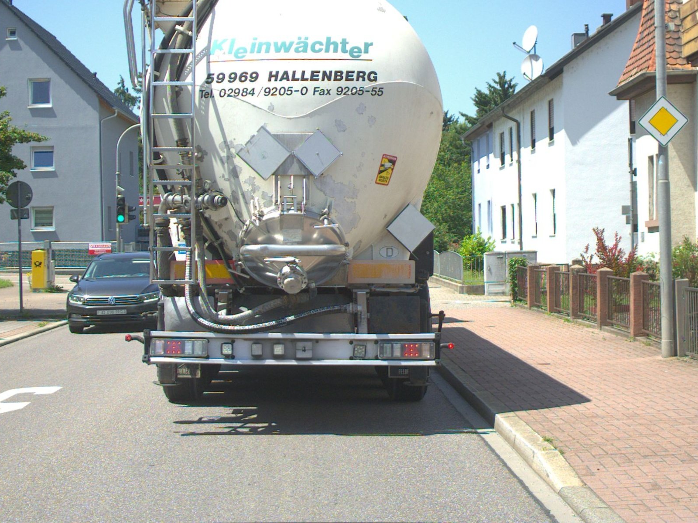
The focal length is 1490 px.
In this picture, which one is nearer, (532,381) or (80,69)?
(532,381)

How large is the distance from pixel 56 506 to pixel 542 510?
9.27 feet

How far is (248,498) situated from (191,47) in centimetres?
424

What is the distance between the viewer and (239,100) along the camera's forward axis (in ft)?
38.1

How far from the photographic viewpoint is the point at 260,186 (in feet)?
37.9

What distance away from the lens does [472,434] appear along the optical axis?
12.0 m

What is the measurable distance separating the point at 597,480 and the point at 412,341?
8.35 feet

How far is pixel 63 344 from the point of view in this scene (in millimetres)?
24092

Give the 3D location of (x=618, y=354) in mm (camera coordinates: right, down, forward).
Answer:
(3211, 1097, 17878)

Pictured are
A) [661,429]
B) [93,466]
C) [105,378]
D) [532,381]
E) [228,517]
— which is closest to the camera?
[228,517]

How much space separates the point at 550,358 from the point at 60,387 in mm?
5757

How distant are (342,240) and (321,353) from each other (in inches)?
34.8

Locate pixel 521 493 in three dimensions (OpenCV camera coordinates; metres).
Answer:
(1.05, 1.41, 9.16)

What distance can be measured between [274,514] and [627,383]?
6789mm

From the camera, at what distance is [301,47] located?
1159 centimetres

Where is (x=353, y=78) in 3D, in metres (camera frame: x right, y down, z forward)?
(0.03, -1.41, 11.55)

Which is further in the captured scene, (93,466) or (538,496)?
(93,466)

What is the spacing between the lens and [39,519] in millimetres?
8192

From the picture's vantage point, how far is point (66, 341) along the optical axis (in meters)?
25.6

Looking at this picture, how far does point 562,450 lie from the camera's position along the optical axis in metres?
10.2

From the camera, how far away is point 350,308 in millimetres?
12204

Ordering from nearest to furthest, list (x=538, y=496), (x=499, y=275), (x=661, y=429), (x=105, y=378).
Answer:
(x=538, y=496)
(x=661, y=429)
(x=105, y=378)
(x=499, y=275)

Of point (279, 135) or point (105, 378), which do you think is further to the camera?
point (105, 378)
